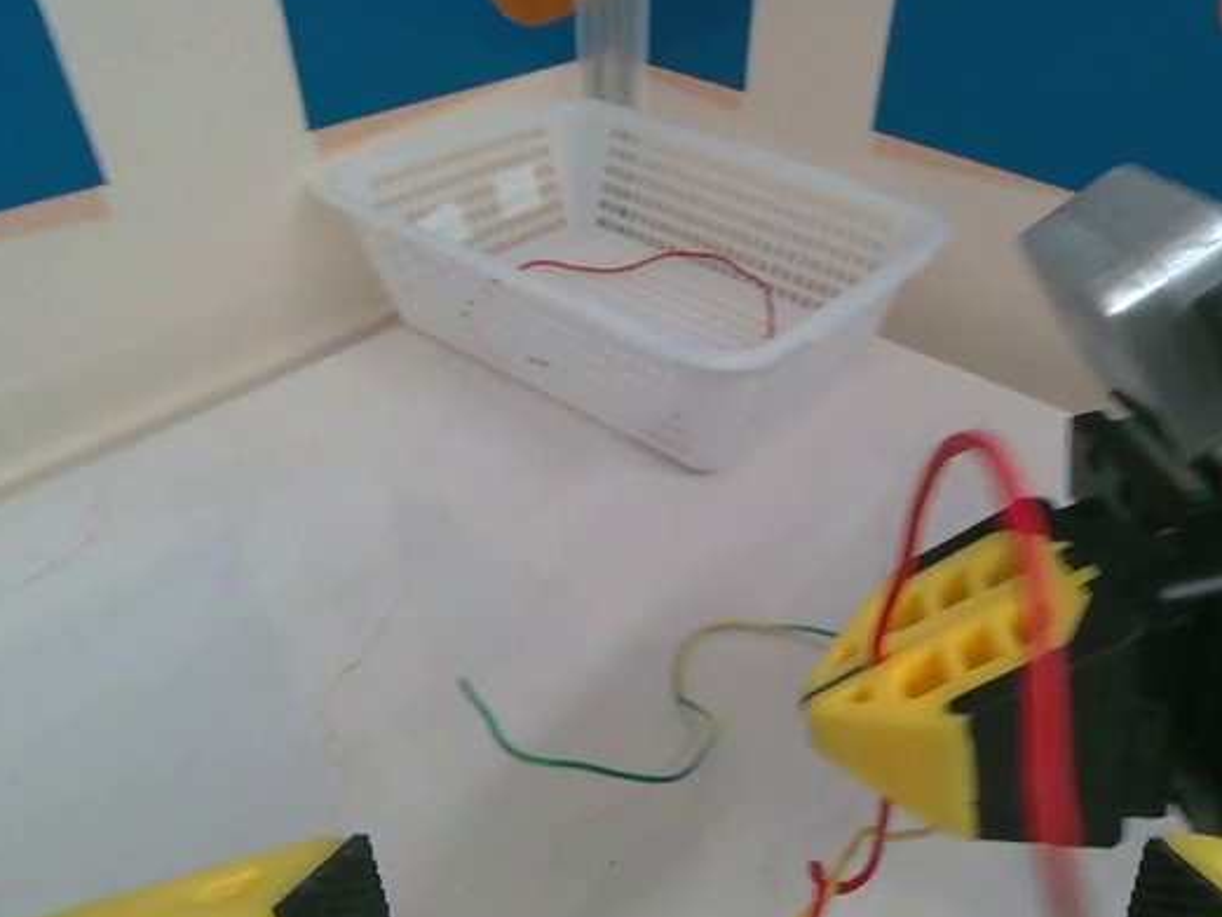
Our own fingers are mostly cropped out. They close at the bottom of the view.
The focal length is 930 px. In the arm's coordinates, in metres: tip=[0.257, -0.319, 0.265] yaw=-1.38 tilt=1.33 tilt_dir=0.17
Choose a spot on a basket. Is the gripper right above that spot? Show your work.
Basket: at (693, 348)
Spot straight below the gripper: below the image
Gap right in the image: about -0.016 m
Gap up in the image: about 0.363 m
Image right, in the arm's axes = (cos(yaw), sin(yaw)) = (cos(-1.38), sin(-1.38)) = (0.190, -0.982)
Image up, in the arm's axes = (-sin(yaw), cos(yaw)) = (0.982, 0.190)
Move = gap right * image right + gap up * image up = -0.016 * (0.190, -0.982) + 0.363 * (0.982, 0.190) = (0.353, 0.085) m
Goal = tip + move = (0.257, -0.319) + (0.353, 0.085) = (0.610, -0.234) m
Length of the move = sqrt(0.353^2 + 0.085^2) = 0.363 m
Lined up (within 0.02 m)? 0.363 >= 0.02, so no
